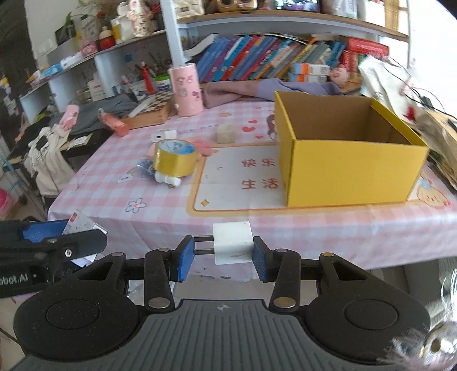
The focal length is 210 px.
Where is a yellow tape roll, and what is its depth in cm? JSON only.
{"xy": [174, 158], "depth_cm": 35.0}
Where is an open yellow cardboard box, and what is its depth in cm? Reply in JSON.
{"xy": [346, 167], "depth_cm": 24.6}
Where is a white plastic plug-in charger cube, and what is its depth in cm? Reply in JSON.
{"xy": [232, 246], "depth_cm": 12.5}
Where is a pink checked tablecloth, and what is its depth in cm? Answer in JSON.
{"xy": [120, 185], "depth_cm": 40.6}
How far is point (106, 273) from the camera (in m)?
0.07
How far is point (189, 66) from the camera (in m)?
0.53
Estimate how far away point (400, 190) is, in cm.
25.7
